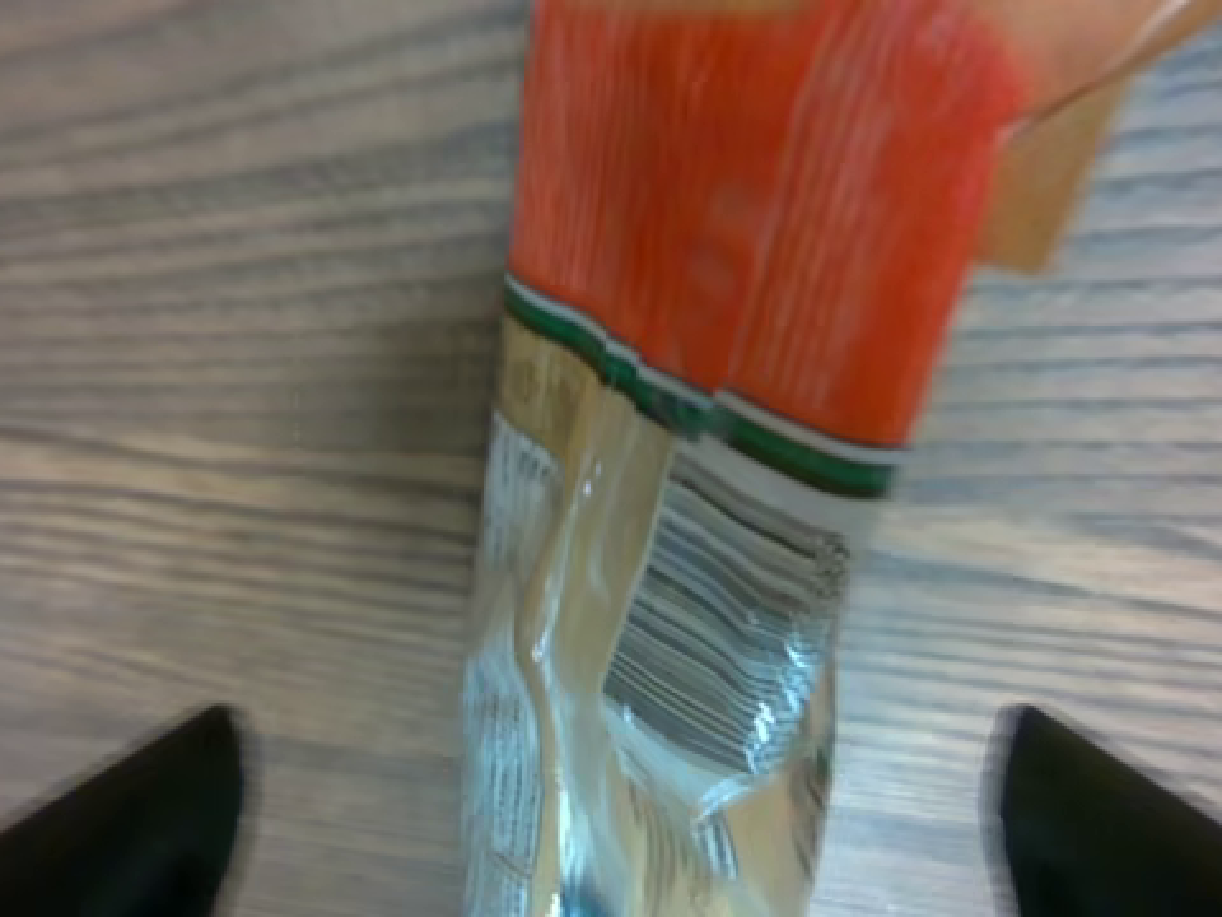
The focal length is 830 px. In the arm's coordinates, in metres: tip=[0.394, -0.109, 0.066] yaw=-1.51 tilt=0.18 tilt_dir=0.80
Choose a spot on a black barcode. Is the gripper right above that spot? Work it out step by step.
Black barcode: pixel (734, 610)
Going straight down, the gripper lands at: (636, 590)
Error right in the image ≈ 0.016 m
Error up in the image ≈ -0.002 m
Image right, in the arm's axes = (cos(yaw), sin(yaw)) = (cos(-1.51), sin(-1.51)) = (0.061, -0.998)
Image up, in the arm's axes = (-sin(yaw), cos(yaw)) = (0.998, 0.061)
Move = error right × image right + error up × image up = 0.016 × (0.061, -0.998) + (-0.002) × (0.998, 0.061) = (-0.001, -0.016) m
Target = tip + move = (0.394, -0.109) + (-0.001, -0.016) = (0.393, -0.125) m
Distance to move = √((-0.001)² + (-0.016)²) = 0.016 m
Lined up (within 0.02 m)? 0.016 < 0.02, so yes
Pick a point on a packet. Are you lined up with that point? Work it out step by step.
Packet: pixel (711, 141)
Going straight down, the gripper lands at: (636, 590)
Error right in the image ≈ 0.009 m
Error up in the image ≈ 0.069 m
Image right, in the arm's axes = (cos(yaw), sin(yaw)) = (cos(-1.51), sin(-1.51)) = (0.061, -0.998)
Image up, in the arm's axes = (-sin(yaw), cos(yaw)) = (0.998, 0.061)
Move = error right × image right + error up × image up = 0.009 × (0.061, -0.998) + 0.069 × (0.998, 0.061) = (0.069, -0.005) m
Target = tip + move = (0.394, -0.109) + (0.069, -0.005) = (0.463, -0.114) m
Distance to move = √(0.069² + (-0.005)²) = 0.069 m
Lined up (within 0.02 m)? 0.069 ≥ 0.02, so no
